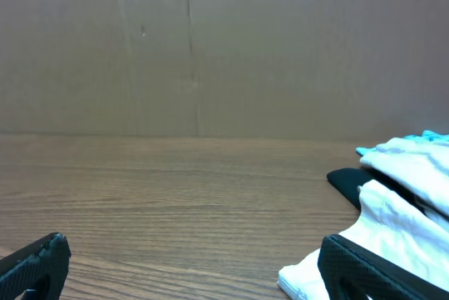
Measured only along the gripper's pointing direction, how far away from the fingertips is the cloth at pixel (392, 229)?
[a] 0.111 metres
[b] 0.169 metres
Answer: b
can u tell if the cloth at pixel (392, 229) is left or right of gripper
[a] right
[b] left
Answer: a
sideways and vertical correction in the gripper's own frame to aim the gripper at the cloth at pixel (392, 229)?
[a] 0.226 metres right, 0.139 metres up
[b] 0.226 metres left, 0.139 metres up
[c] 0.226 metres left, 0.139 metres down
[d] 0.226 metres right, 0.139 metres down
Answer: d
